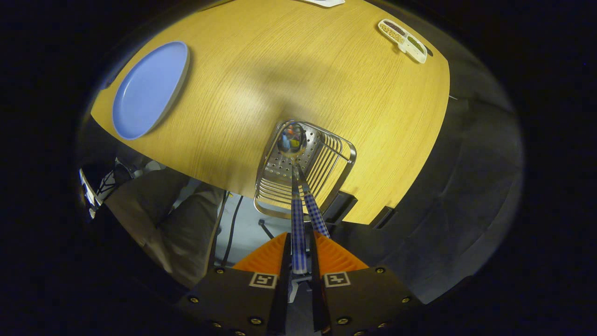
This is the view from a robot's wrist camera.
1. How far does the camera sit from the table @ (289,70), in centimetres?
17.3 cm
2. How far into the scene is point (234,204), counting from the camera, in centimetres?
98.8 cm
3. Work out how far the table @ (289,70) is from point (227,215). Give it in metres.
1.123 m
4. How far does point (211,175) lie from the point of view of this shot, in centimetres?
23.1 cm
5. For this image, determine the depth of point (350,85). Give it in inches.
7.8 in
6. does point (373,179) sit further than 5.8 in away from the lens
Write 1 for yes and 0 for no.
1
